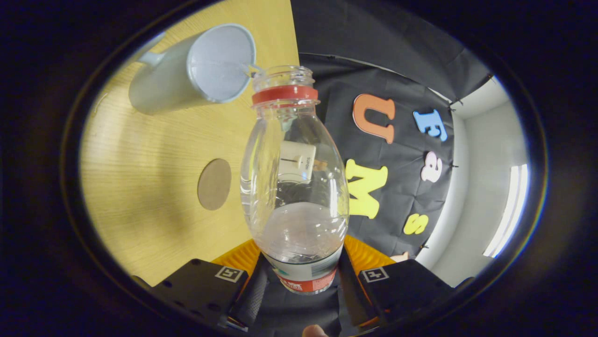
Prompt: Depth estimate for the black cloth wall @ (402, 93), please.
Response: around 814 mm

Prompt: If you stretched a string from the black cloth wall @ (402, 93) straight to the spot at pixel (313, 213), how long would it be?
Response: around 1260 mm

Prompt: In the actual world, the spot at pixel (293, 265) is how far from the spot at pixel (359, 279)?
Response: around 46 mm

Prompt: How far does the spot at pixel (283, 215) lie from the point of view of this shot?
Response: around 79 mm

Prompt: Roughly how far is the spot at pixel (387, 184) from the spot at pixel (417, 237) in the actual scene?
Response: around 684 mm

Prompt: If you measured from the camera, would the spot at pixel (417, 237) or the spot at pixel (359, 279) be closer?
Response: the spot at pixel (359, 279)

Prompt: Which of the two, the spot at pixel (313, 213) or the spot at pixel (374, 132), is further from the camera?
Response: the spot at pixel (374, 132)

